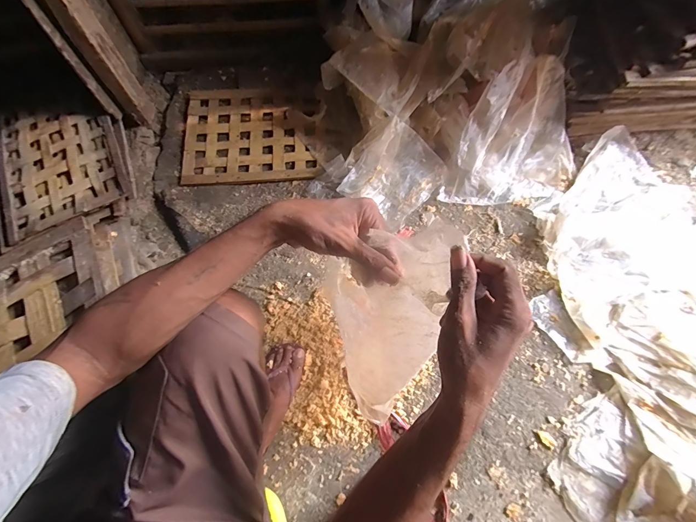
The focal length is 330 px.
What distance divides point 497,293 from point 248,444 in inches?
13.41

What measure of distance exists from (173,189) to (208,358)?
0.843 meters

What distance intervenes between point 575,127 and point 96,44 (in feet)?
4.548

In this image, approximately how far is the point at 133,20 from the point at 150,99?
0.935 ft

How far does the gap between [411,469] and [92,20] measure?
1.258 meters

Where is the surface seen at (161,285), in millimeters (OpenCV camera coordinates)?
(-178, 24, 305)

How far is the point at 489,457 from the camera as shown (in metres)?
0.682

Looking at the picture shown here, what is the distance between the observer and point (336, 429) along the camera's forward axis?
715mm

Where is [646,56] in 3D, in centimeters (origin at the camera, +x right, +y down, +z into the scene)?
(73.2, -50.2, 82.5)

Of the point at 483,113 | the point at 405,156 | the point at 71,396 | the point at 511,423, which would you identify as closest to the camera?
the point at 71,396

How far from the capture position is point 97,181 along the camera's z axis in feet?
2.968

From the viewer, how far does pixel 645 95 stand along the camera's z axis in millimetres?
886

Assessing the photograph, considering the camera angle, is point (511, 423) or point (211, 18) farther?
point (211, 18)

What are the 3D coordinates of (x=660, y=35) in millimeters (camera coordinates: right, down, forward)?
(740, -534, 796)

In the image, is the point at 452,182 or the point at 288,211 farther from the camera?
the point at 452,182

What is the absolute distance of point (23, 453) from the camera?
240 mm

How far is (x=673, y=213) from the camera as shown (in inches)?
36.56

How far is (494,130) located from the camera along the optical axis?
913 millimetres

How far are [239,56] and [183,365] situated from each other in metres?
1.265

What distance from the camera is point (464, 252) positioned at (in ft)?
0.962

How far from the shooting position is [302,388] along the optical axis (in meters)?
0.745

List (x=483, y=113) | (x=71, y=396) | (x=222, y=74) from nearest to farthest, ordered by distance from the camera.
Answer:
(x=71, y=396) < (x=483, y=113) < (x=222, y=74)

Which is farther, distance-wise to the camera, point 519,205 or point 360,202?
point 519,205
